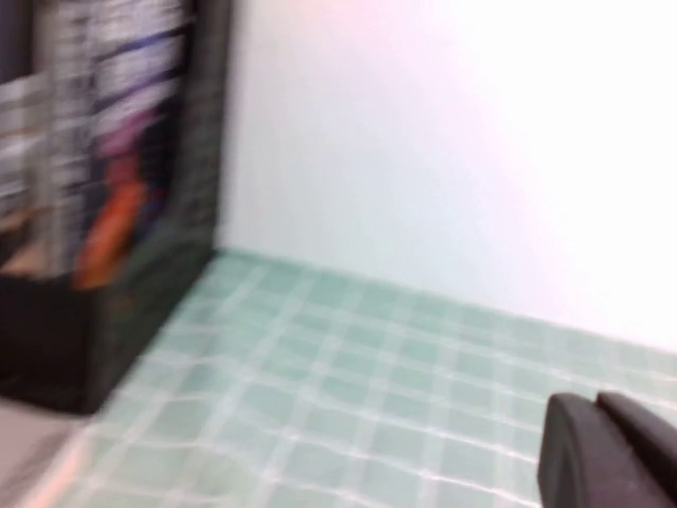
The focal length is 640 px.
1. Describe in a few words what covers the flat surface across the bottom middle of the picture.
A pale green checked pattern with white lines
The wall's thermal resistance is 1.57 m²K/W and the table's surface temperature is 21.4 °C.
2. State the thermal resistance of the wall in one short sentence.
The wall's thermal resistance is 1.57 m²K/W.
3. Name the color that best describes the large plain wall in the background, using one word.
White
4. Let me know the depth of the point at x=96, y=319. Answer in centimetres.
33.7 centimeters.
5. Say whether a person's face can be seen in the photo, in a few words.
No, there isn't one.
